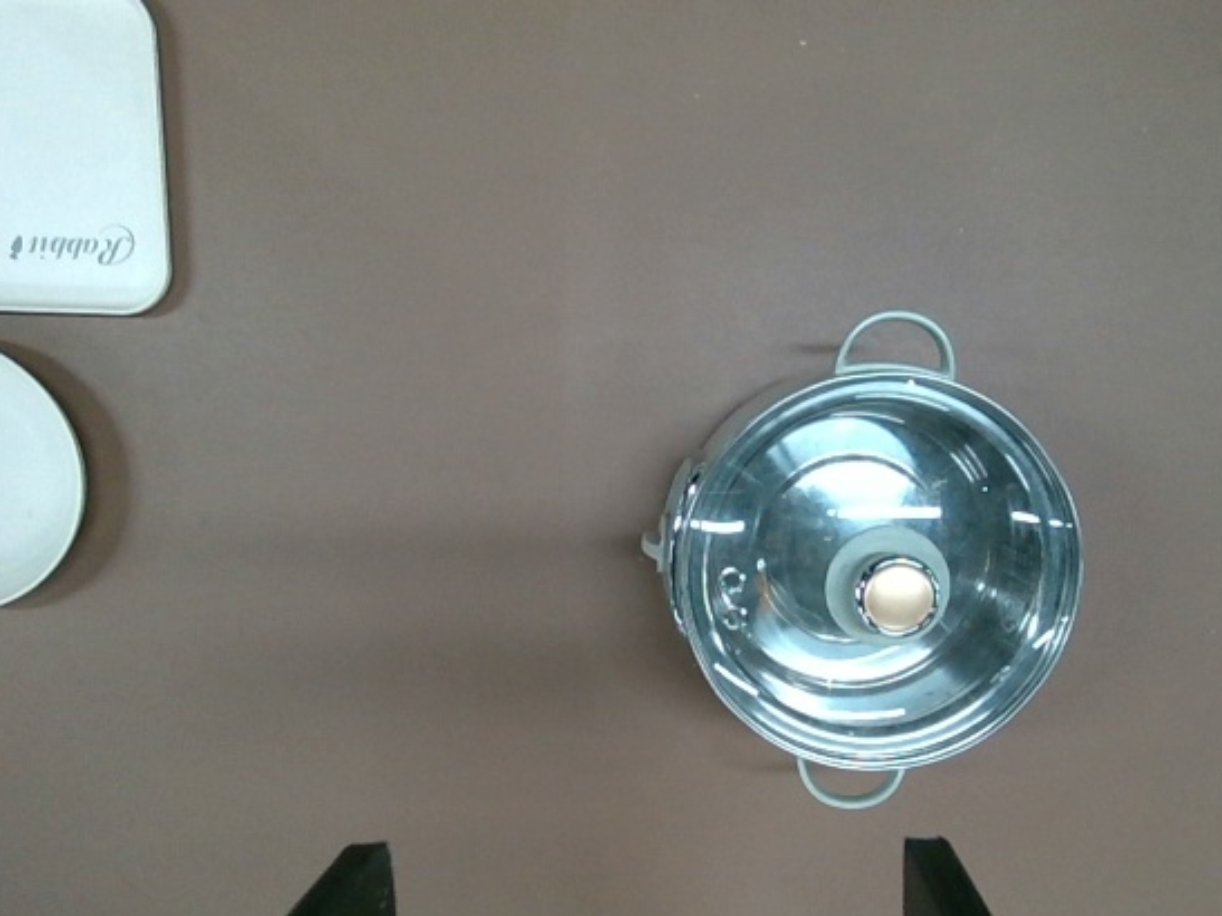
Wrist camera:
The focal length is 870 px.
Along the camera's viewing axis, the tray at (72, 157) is 23.5 inches out.
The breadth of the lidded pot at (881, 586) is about 9.4 inches.
